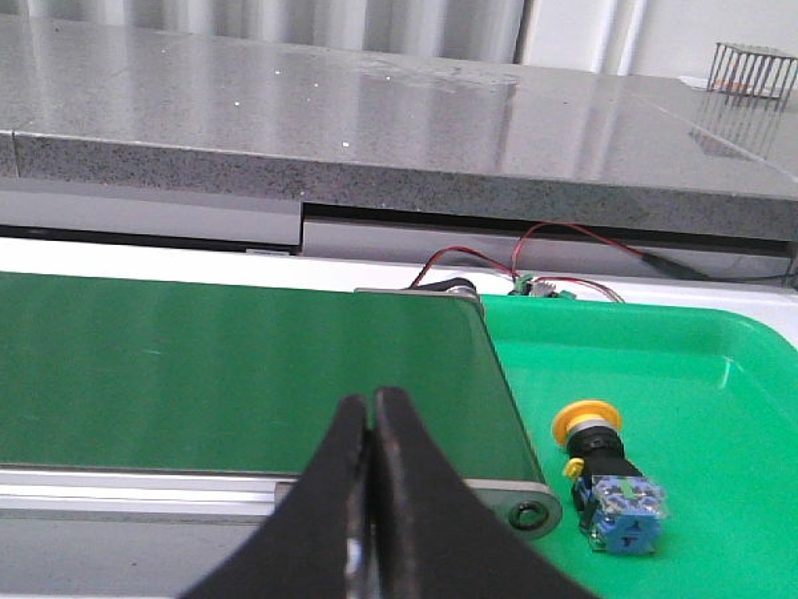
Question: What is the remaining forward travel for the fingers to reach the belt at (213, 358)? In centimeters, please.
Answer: Estimated 18.2 cm.

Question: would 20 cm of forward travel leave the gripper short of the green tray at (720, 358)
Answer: Yep.

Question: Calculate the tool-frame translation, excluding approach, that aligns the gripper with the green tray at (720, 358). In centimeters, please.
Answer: Shift 25.0 cm right and 16.2 cm down.

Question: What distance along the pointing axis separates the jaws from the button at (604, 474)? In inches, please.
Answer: 6.7 in.

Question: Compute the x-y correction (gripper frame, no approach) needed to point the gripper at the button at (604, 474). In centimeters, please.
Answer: Move the gripper 11.2 cm right and 14.0 cm down.

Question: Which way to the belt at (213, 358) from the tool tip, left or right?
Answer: Left for the belt at (213, 358).

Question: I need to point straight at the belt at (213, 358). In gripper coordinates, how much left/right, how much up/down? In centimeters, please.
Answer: The in-plane displacement from the gripper axis to the belt at (213, 358) amounts to 7.9 cm left and 8.3 cm down.

